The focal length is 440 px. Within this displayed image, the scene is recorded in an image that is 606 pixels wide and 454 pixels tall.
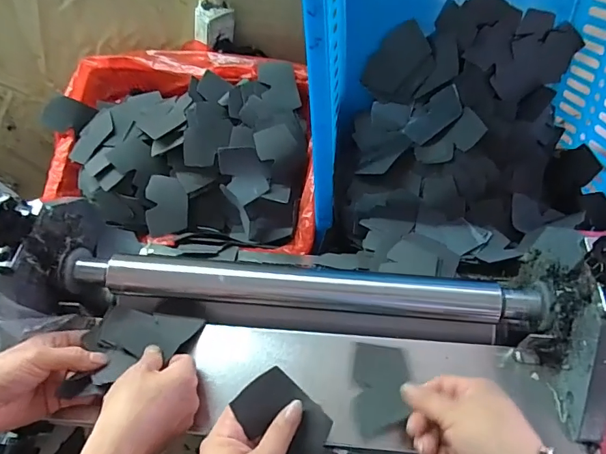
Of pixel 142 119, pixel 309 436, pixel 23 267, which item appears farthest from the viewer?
pixel 142 119

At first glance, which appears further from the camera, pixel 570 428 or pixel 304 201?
pixel 304 201

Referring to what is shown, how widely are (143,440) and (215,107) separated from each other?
0.417 meters

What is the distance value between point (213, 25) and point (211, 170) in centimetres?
20.0

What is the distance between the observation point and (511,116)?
1.878ft

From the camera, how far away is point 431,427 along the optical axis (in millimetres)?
347

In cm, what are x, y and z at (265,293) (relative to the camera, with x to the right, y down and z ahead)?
(-4.2, 7.4, 49.5)

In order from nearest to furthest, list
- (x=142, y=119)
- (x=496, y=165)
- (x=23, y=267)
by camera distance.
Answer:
(x=23, y=267) < (x=496, y=165) < (x=142, y=119)

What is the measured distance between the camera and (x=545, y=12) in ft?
1.852

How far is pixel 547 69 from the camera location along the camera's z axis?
1.946 feet

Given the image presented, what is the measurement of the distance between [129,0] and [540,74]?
1.901 feet

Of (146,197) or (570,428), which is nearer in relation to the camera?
(570,428)

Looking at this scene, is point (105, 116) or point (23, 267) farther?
point (105, 116)

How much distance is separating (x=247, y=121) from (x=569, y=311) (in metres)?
0.434

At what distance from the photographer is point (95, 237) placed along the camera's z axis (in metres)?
0.512

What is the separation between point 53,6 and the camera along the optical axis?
25.27 inches

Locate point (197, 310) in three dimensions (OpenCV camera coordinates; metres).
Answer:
(-0.115, 0.091, 0.481)

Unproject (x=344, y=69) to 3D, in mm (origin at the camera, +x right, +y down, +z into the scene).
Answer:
(57, -218, 608)

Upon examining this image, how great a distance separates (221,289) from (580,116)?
51.7cm

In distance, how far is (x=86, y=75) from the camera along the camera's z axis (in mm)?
656

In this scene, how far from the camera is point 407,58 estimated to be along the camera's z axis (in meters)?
0.590

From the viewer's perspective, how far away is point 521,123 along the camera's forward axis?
0.567 metres

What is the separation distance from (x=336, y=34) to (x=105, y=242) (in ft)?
1.274
